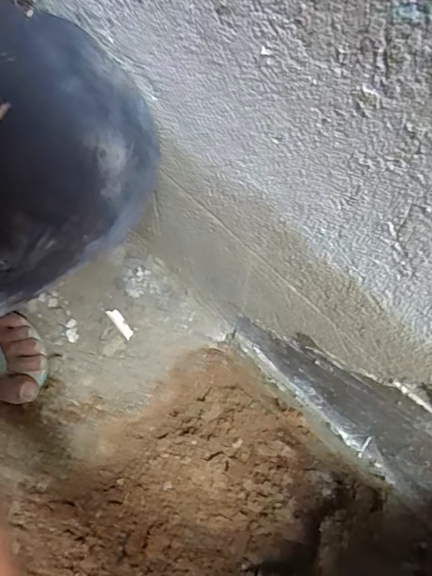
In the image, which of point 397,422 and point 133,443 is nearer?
point 397,422

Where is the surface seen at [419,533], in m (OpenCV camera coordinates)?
(0.227, 0.273, 0.501)

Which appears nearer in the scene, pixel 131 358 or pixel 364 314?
pixel 364 314

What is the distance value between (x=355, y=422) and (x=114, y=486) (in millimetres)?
354

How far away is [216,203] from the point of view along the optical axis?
320 mm

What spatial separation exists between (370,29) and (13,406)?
1.885 feet

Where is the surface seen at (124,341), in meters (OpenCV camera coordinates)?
(-0.114, 0.066, 0.560)

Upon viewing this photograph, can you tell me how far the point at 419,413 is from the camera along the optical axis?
316mm

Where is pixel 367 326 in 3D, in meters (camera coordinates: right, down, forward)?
(0.095, 0.024, 0.283)

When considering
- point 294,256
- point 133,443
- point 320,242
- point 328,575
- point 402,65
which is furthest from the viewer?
point 133,443

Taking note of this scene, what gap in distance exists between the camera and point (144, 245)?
1.828ft

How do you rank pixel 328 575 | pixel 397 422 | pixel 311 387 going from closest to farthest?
1. pixel 397 422
2. pixel 311 387
3. pixel 328 575

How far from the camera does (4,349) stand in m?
0.566

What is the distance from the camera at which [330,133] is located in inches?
7.33

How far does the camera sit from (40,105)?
0.217 m

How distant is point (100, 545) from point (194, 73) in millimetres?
597

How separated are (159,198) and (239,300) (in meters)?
0.124

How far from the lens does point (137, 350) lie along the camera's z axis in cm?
56.5

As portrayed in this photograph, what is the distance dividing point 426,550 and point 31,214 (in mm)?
526

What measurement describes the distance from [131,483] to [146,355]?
0.642 feet

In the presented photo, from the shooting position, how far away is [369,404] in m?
0.374

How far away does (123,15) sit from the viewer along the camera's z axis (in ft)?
0.787

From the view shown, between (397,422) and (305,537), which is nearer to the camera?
(397,422)
